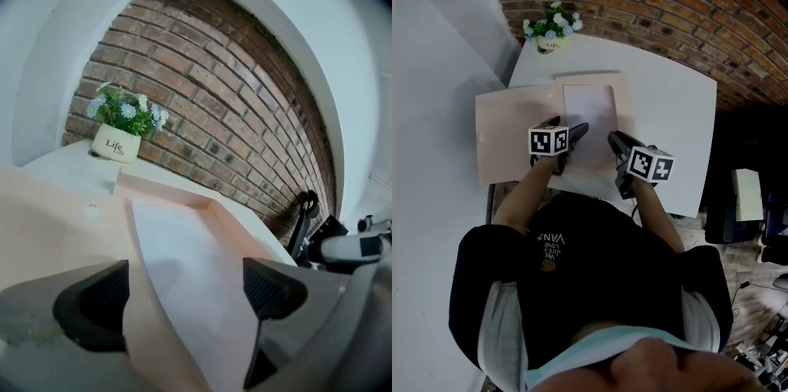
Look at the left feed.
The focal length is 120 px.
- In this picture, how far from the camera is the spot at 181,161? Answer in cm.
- 42.1 cm
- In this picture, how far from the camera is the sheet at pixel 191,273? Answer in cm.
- 14.4 cm
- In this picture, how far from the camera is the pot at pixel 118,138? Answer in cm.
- 24.2 cm
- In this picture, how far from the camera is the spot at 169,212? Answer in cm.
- 22.4 cm
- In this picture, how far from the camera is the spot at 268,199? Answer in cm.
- 66.2 cm
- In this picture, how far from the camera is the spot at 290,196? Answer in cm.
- 72.0 cm
